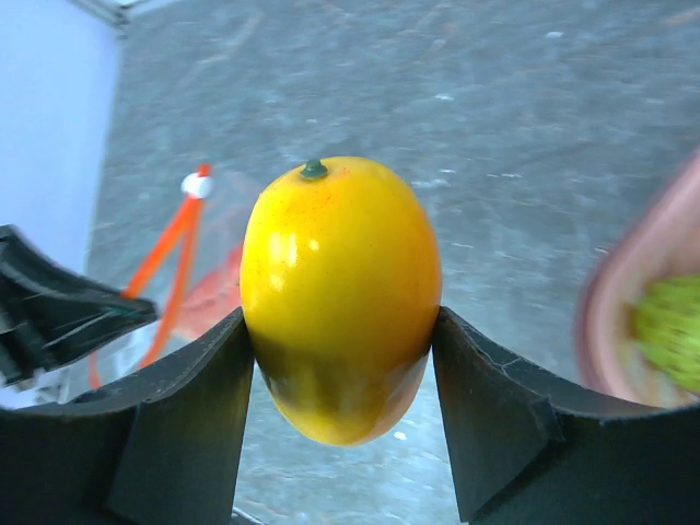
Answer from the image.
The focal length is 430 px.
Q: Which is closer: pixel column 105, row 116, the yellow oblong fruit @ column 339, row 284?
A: The yellow oblong fruit @ column 339, row 284
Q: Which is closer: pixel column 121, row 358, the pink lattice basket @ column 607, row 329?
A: The pink lattice basket @ column 607, row 329
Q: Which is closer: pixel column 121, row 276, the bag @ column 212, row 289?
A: The bag @ column 212, row 289
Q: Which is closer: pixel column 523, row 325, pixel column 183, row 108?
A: Pixel column 523, row 325
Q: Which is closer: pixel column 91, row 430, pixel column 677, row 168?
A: Pixel column 91, row 430
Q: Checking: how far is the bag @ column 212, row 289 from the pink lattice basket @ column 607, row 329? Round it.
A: 45 centimetres
